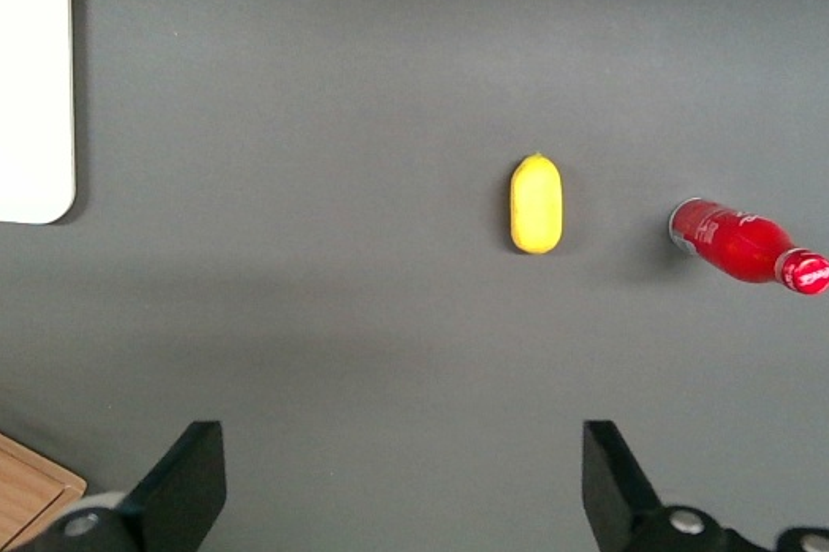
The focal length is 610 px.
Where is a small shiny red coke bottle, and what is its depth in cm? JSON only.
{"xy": [745, 245], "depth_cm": 44.5}
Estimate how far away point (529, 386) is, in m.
0.59
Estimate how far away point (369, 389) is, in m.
0.59
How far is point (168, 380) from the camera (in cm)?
58.9
